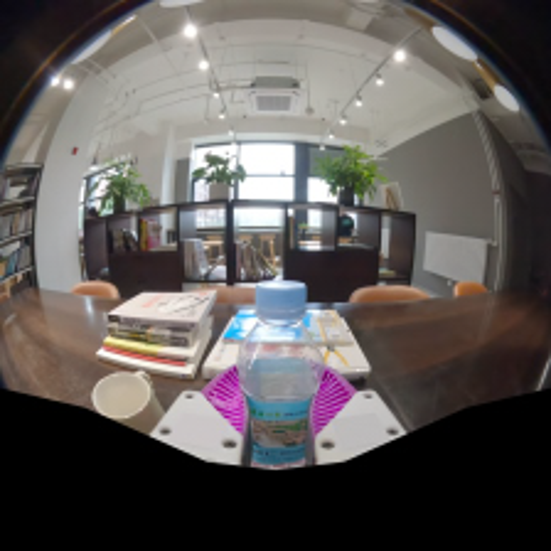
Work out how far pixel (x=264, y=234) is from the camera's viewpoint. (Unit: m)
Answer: 5.835 m
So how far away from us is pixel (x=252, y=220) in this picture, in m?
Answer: 5.833 m
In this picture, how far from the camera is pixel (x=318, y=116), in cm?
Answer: 466.0 cm
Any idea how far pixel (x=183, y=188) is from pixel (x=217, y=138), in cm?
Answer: 182.5 cm
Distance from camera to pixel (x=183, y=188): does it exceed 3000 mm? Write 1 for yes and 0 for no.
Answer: 1
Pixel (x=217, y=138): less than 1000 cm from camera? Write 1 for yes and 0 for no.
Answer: 1
